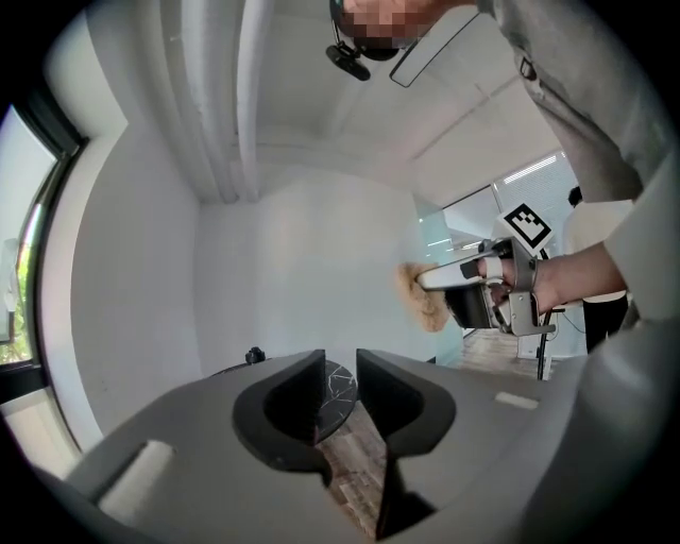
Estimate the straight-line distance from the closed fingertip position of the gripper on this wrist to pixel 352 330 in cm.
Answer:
135.1

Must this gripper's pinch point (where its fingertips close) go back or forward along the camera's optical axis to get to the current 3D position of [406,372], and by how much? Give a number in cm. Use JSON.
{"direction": "back", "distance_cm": 4.0}

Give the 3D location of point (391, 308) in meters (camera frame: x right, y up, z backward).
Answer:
(0.517, -0.373, -1.542)

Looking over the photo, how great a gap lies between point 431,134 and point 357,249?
1.928 meters

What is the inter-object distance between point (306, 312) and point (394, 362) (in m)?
1.261

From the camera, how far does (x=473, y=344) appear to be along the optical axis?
172.0 centimetres

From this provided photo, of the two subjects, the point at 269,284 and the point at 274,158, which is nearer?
the point at 269,284

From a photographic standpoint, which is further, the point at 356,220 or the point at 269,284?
the point at 356,220

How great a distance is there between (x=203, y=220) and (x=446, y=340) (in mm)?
2948

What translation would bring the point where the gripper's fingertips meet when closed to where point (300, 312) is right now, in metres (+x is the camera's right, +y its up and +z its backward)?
(-0.329, -0.283, -1.145)

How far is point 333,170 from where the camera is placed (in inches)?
63.64

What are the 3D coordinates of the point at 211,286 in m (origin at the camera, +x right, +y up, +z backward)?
(-1.005, -0.117, -1.063)

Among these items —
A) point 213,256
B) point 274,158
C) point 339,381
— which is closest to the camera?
point 339,381

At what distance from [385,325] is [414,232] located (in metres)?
1.179

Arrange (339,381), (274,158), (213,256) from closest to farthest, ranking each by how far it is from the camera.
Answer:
(339,381) < (213,256) < (274,158)

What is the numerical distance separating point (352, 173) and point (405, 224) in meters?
0.871

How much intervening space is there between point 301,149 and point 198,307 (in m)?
1.894

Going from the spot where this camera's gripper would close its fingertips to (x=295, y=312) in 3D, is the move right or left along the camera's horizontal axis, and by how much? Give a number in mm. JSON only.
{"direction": "left", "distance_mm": 362}

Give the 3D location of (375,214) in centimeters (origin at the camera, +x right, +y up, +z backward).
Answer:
(39.1, 63.2, -167.9)

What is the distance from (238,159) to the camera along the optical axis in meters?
0.910

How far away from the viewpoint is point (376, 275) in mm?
1546

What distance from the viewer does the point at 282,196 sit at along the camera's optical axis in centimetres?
137.3

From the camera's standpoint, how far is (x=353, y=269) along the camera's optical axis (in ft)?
4.836

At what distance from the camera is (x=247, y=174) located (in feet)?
3.230

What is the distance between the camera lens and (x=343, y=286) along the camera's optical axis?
1416 mm

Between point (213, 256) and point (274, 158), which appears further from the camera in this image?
point (274, 158)

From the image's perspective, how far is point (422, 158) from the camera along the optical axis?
2.064 m
